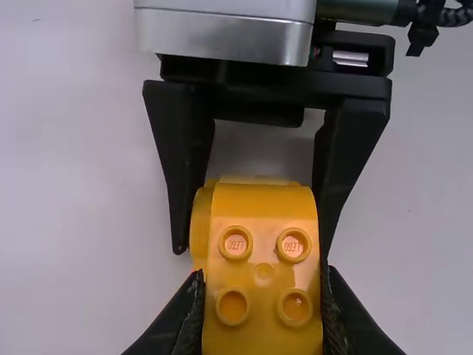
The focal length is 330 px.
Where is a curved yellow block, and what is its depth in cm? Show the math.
Pixel: (262, 327)
Edges: (203, 275), (319, 270)
Size in pixels = √((319 − 203)² + (275 − 270)²) = 116 px
Actual size ≈ 3.3 cm
Distance = focal length × actual size / size in pixels = 330 × 3.3 / 116 = 9.4 cm
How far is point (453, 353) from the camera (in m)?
0.153
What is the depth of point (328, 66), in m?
0.128
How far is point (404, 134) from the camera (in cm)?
20.7
